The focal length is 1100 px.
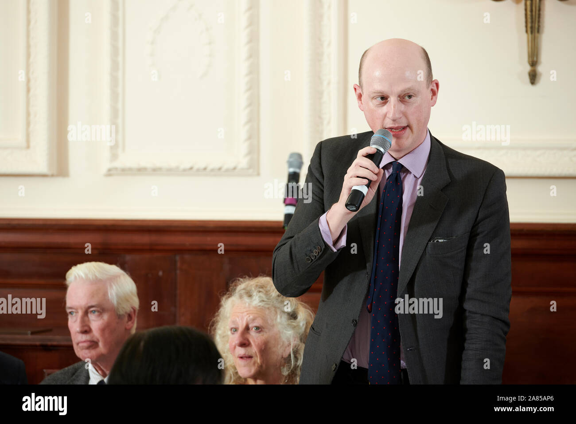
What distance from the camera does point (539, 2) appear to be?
6.06 metres

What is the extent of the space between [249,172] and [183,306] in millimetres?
892

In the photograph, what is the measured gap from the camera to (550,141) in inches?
243

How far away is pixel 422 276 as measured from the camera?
2.83 m

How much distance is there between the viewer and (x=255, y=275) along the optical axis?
20.3 feet

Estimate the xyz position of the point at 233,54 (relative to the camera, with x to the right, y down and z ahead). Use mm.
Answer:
(-324, -931, 6551)

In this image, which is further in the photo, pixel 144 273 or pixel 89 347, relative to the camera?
pixel 144 273

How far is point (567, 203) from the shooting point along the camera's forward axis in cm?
610

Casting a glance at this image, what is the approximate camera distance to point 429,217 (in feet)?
9.52

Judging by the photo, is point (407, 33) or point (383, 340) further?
point (407, 33)

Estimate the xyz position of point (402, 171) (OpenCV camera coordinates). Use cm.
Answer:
(32, -11, 310)

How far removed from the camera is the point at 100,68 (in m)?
6.71

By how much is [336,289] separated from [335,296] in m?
0.02

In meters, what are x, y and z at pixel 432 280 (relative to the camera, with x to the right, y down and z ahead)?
(0.37, 0.17, 2.84)

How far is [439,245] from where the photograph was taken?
284 cm

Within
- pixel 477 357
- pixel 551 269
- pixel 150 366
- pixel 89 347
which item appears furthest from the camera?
pixel 551 269

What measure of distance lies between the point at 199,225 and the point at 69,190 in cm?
97

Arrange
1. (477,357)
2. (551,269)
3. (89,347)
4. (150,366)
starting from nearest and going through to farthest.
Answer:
1. (150,366)
2. (477,357)
3. (89,347)
4. (551,269)

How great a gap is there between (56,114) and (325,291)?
4.01 meters

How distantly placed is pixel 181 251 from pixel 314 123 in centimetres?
107

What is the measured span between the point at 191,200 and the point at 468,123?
1681mm

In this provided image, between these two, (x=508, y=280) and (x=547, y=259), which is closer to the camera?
(x=508, y=280)

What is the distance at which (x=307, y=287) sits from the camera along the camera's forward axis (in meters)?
2.97
